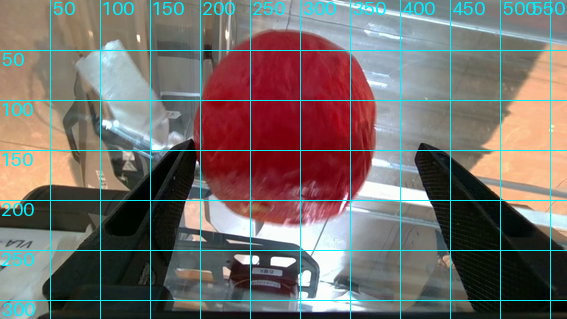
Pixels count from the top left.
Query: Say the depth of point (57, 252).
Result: 368 mm
